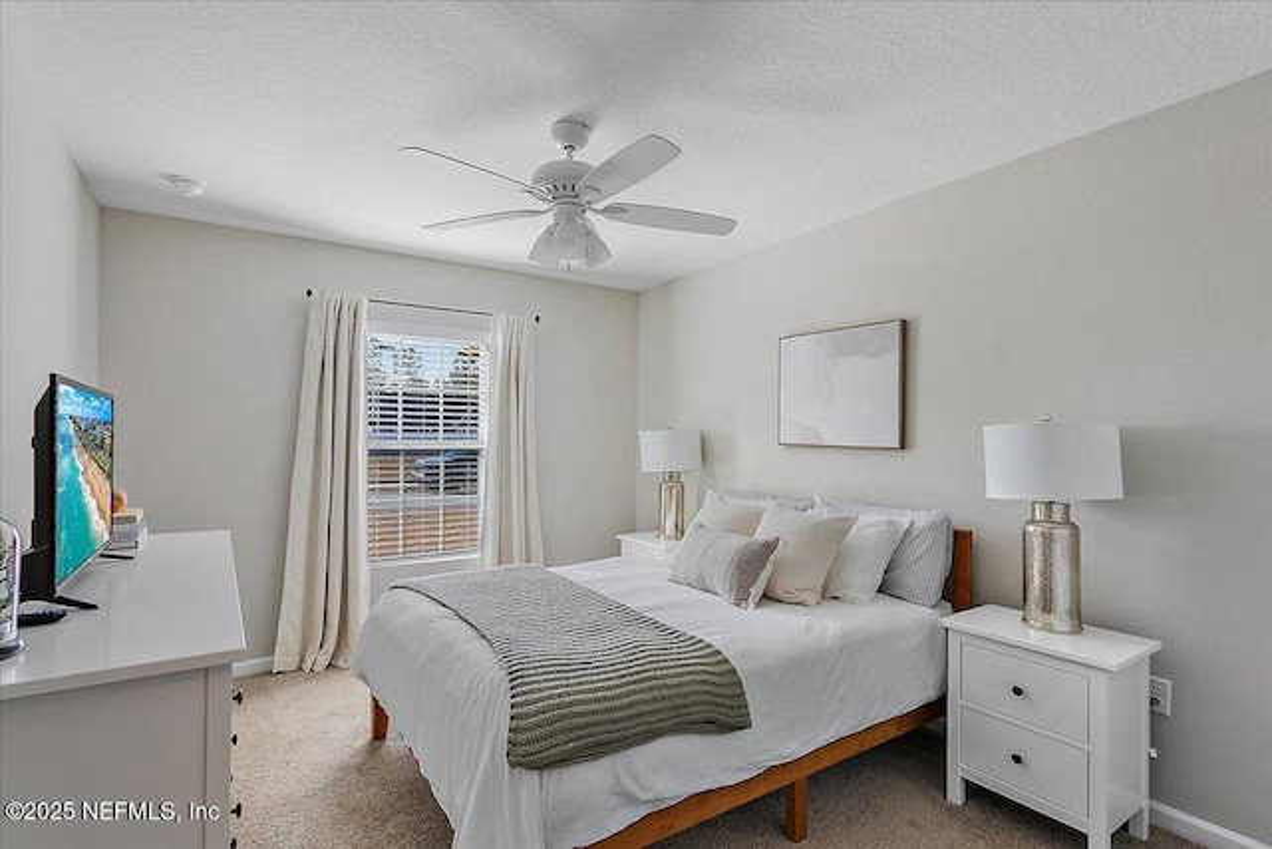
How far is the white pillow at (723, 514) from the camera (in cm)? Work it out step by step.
Opposite edges: (697, 511), (760, 521)
True size ≈ 32.3 cm
Apparent size = √((760 − 697)² + (521 − 511)²) = 64 px
Focal length ≈ 650 px
Distance from the camera = focal length × true size / apparent size = 650 × 32.3 / 64 = 328.0 cm
